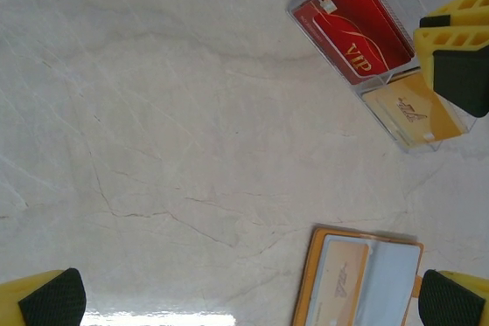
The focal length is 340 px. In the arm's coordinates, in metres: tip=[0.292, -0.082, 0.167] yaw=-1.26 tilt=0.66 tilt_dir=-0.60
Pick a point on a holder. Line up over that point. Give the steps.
Holder: pixel (359, 285)
Going straight down, the gripper lands at: (126, 201)
Offset right in the image ≈ 0.209 m
Offset up in the image ≈ -0.102 m
Image right, in the arm's axes = (cos(yaw), sin(yaw)) = (cos(-1.26), sin(-1.26)) = (0.306, -0.952)
Image up, in the arm's axes = (-sin(yaw), cos(yaw)) = (0.952, 0.306)
Move = offset right * image right + offset up * image up = 0.209 * (0.306, -0.952) + (-0.102) * (0.952, 0.306) = (-0.033, -0.230) m
Target = tip + move = (0.292, -0.082) + (-0.033, -0.230) = (0.259, -0.312) m
Distance to move = sqrt((-0.033)^2 + (-0.230)^2) = 0.232 m
Lined up before the move (within 0.02 m)? 0.232 >= 0.02, so no
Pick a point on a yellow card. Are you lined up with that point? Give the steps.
Yellow card: pixel (415, 114)
Going straight down, the gripper lands at: (126, 201)
Offset right in the image ≈ 0.247 m
Offset up in the image ≈ 0.060 m
Image right, in the arm's axes = (cos(yaw), sin(yaw)) = (cos(-1.26), sin(-1.26)) = (0.306, -0.952)
Image up, in the arm's axes = (-sin(yaw), cos(yaw)) = (0.952, 0.306)
Move = offset right * image right + offset up * image up = 0.247 * (0.306, -0.952) + 0.060 * (0.952, 0.306) = (0.133, -0.217) m
Target = tip + move = (0.292, -0.082) + (0.133, -0.217) = (0.425, -0.299) m
Distance to move = sqrt(0.133^2 + (-0.217)^2) = 0.255 m
Lined up (within 0.02 m)? 0.255 >= 0.02, so no
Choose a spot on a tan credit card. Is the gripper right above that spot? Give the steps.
Tan credit card: pixel (339, 287)
Going straight down, the gripper lands at: (126, 201)
Offset right in the image ≈ 0.185 m
Offset up in the image ≈ -0.099 m
Image right, in the arm's axes = (cos(yaw), sin(yaw)) = (cos(-1.26), sin(-1.26)) = (0.306, -0.952)
Image up, in the arm's axes = (-sin(yaw), cos(yaw)) = (0.952, 0.306)
Move = offset right * image right + offset up * image up = 0.185 * (0.306, -0.952) + (-0.099) * (0.952, 0.306) = (-0.038, -0.206) m
Target = tip + move = (0.292, -0.082) + (-0.038, -0.206) = (0.254, -0.288) m
Distance to move = sqrt((-0.038)^2 + (-0.206)^2) = 0.209 m
Lined up (within 0.02 m)? 0.209 >= 0.02, so no
